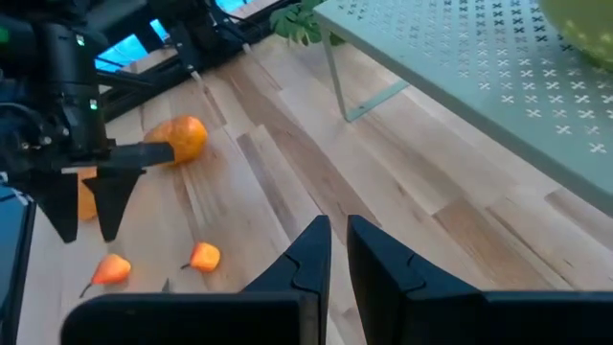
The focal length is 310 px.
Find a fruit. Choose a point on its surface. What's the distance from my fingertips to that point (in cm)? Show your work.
Where the fingertips would meet: at (343, 226), depth ≈ 10.9 cm
Fruit: at (182, 130), depth ≈ 40.4 cm
Ahead = object depth - fingertip depth = 40.4 - 10.9 = 29.5 cm
Right of the fingertips ≈ -18.2 cm
Down from the fingertips ≈ -7.4 cm
Distance = √(ahead² + right² + down²) = √(29.5² + (-18.2)² + (-7.4)²) = 35.4 cm
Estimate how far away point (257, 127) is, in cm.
44.9
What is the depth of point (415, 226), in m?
0.302
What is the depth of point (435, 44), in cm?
21.6
